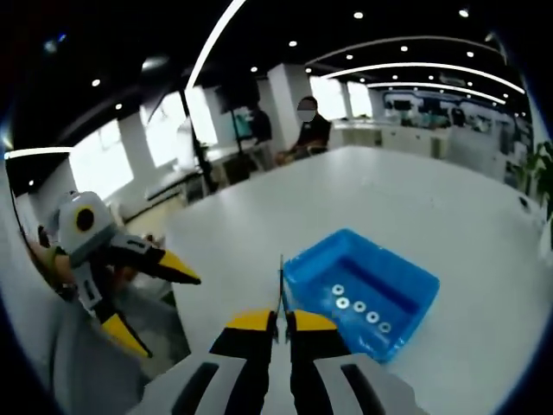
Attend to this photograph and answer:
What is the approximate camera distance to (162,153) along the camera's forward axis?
10.728 ft

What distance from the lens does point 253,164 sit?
2.266 m

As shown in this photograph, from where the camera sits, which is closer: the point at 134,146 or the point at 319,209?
the point at 319,209

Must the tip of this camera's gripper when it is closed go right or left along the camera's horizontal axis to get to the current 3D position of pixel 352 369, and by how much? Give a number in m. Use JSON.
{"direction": "right", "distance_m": 0.022}

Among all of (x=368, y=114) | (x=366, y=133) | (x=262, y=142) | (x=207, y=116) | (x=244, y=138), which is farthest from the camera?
(x=368, y=114)

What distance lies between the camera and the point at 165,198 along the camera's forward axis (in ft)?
12.206

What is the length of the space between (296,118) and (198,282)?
3.986 metres

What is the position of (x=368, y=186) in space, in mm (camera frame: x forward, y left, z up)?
(506, -272, 109)

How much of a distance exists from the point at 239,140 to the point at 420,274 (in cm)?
191.1

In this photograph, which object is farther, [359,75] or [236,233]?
[359,75]

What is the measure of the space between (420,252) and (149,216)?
4217 millimetres

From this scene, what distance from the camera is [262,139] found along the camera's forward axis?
216.2 cm

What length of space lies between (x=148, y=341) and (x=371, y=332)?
0.932 ft

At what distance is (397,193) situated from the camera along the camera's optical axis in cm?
43.6

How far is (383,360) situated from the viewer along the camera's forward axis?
0.101 metres

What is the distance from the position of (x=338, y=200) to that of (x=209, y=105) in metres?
4.310

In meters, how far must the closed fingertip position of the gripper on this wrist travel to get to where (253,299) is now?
0.145

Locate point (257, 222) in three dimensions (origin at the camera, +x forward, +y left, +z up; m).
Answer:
(0.450, 0.053, -0.001)

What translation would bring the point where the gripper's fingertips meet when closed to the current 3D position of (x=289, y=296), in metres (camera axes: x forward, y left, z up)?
(0.122, -0.010, -0.045)

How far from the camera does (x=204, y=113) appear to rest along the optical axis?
134.19 inches

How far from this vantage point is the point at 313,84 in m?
3.942

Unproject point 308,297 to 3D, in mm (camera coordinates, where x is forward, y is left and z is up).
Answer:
(191, -32, -85)

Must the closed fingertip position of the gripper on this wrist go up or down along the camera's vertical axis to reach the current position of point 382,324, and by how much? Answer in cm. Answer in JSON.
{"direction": "down", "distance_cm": 6.0}

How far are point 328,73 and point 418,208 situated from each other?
5629 mm

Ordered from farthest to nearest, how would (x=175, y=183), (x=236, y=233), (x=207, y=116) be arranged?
(x=207, y=116)
(x=175, y=183)
(x=236, y=233)

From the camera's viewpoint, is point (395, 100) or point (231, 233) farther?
point (395, 100)

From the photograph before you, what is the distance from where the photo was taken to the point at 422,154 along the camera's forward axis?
1.757 metres
